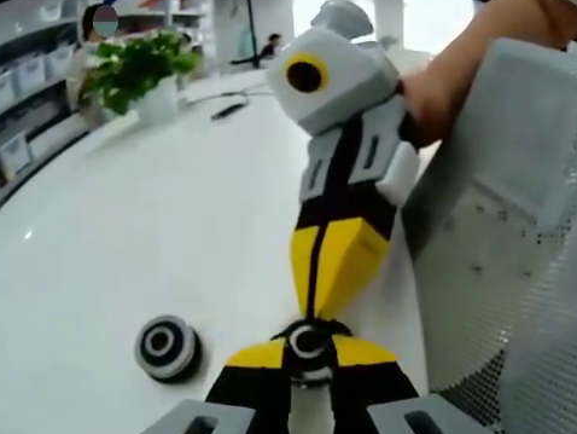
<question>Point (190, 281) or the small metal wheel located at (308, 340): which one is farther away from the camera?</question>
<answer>Point (190, 281)</answer>
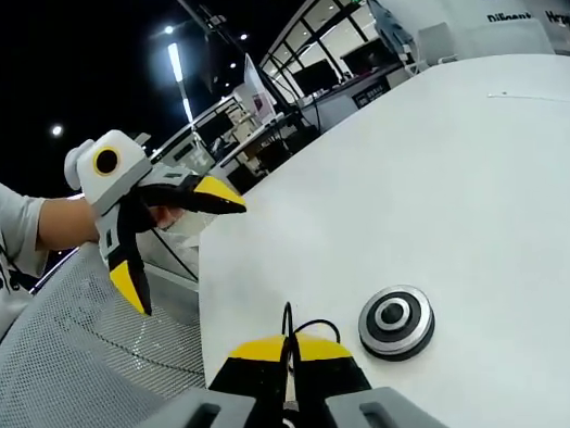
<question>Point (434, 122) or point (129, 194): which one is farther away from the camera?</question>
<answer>Point (434, 122)</answer>
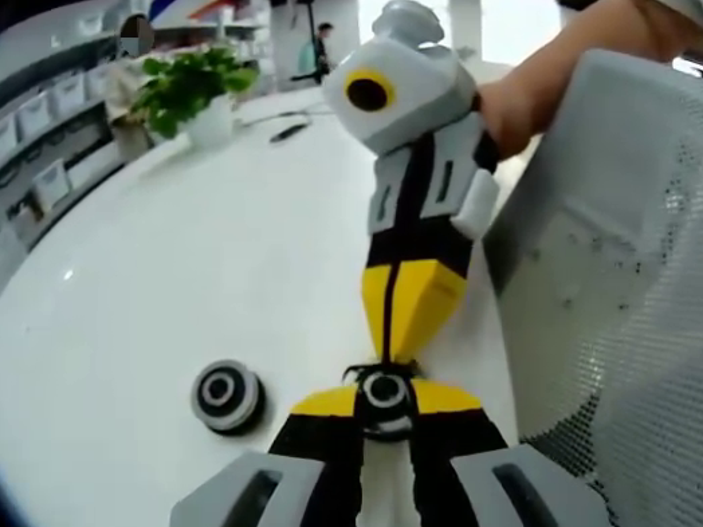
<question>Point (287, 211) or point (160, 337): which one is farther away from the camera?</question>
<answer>Point (287, 211)</answer>
